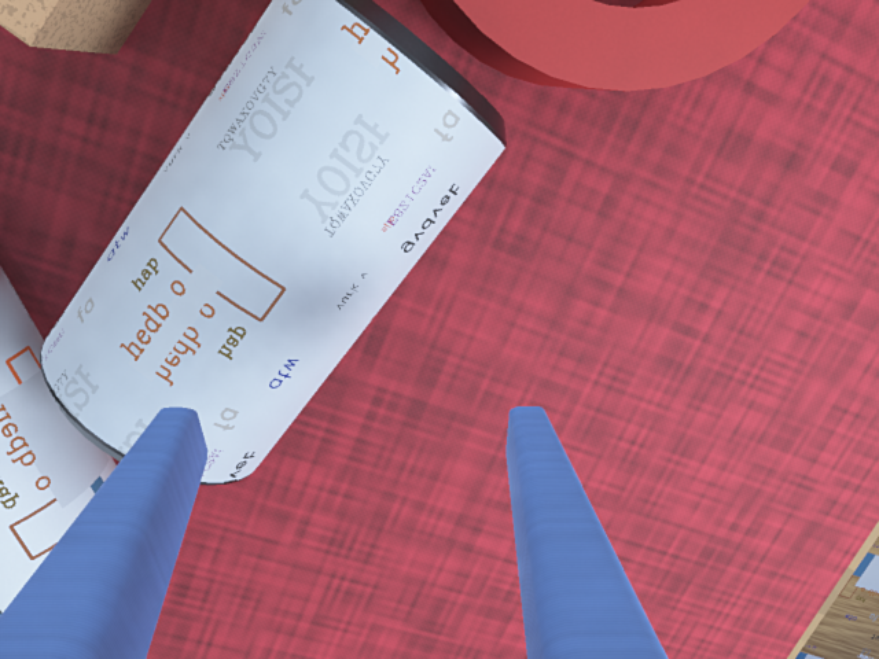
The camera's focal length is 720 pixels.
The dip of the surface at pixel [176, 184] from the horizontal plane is 53°.
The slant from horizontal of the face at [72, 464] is 67°.
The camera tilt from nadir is 21°.
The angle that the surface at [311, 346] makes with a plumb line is 52°.
